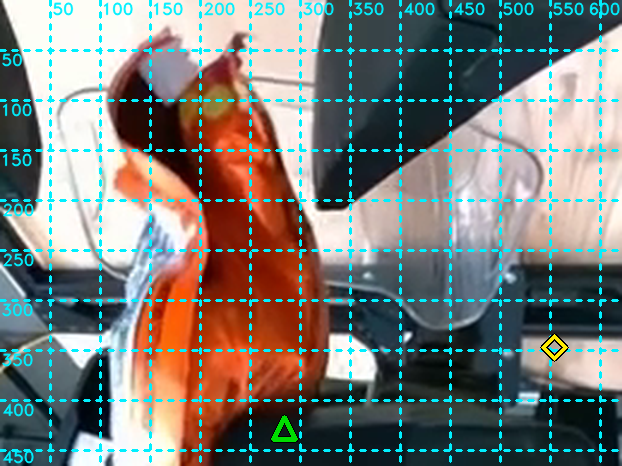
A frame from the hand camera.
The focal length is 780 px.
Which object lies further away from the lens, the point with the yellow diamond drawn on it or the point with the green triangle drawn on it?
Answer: The point with the yellow diamond drawn on it.
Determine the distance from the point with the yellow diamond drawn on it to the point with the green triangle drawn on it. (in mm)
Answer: 638 mm.
